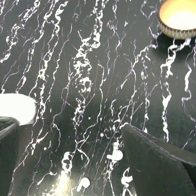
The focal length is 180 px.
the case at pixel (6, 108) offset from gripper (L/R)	7.1 cm to the left
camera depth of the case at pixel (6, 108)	19.8 cm
